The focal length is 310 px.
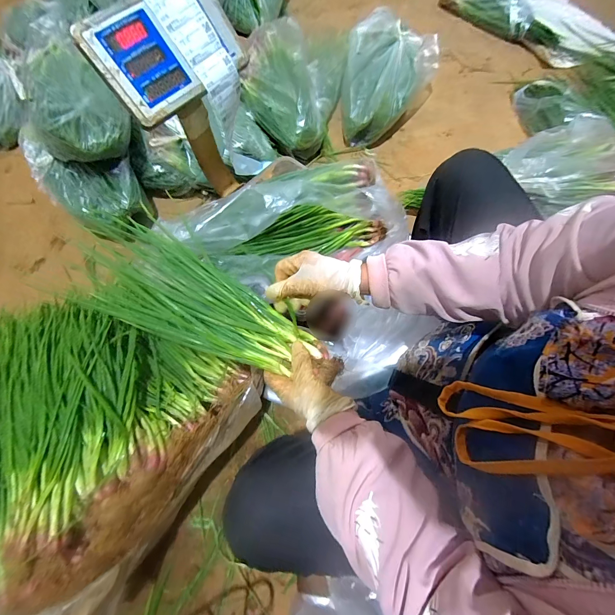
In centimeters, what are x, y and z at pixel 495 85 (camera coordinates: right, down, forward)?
(69.8, -82.4, 113.7)

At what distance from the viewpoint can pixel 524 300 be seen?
31.4cm

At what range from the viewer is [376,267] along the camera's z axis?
1.261 ft

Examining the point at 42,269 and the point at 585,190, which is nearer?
the point at 585,190

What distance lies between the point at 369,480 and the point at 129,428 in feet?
1.275

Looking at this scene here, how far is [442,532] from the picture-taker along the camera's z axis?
0.930ft

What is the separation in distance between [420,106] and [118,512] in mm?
1390

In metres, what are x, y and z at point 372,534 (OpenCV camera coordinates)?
(0.061, 0.213, 0.287)

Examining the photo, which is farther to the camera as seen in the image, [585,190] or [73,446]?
[585,190]

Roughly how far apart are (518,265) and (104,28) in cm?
65.9

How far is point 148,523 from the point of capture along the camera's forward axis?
50.2 centimetres

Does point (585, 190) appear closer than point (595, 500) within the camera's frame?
No

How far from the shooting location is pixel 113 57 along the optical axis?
0.471 m

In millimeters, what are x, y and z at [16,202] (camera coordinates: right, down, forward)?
(-1006, -363, 1057)

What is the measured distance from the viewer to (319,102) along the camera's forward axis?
1.034m

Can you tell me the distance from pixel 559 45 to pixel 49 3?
6.251 feet

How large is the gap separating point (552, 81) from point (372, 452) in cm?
143.6

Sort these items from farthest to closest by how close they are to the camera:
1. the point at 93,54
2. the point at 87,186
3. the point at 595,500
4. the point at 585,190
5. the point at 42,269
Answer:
the point at 42,269
the point at 87,186
the point at 585,190
the point at 93,54
the point at 595,500

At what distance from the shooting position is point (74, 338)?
56.0cm

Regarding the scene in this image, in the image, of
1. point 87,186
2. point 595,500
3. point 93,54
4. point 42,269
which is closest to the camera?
point 595,500

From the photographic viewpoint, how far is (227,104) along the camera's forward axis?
586 mm

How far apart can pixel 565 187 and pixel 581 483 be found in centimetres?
82.4

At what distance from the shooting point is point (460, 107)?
3.652ft
